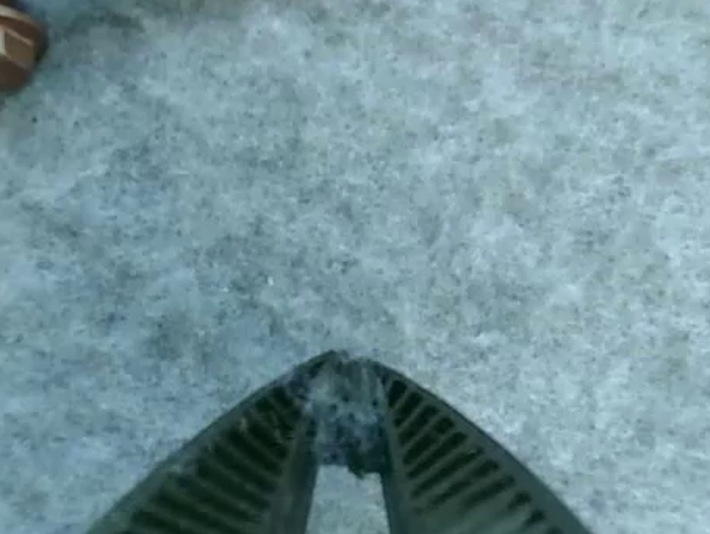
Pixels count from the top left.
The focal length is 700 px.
Question: Tell me the distance between the camera and point (366, 187).
1: 14.1 cm 2: 30.1 cm
Answer: 1

Question: How far is point (480, 525) from where the picture was taken?
1: 14.0 cm 2: 8.8 cm 3: 5.6 cm
Answer: 2

Question: Measure how far point (230, 229) and point (366, 187) are from each other.
1: 1.0 cm 2: 2.8 cm 3: 1.7 cm
Answer: 2

Question: Tell me the distance from the viewpoint to point (559, 90).
1: 14.1 cm 2: 8.3 cm
Answer: 1

Question: In this picture, how far from the camera is point (241, 205)?
1: 4.2 cm 2: 14.2 cm 3: 26.0 cm 4: 7.7 cm
Answer: 2

Question: Distance of point (230, 229) from the lens?
1: 24.0 cm 2: 68.9 cm 3: 14.1 cm 4: 40.6 cm
Answer: 3

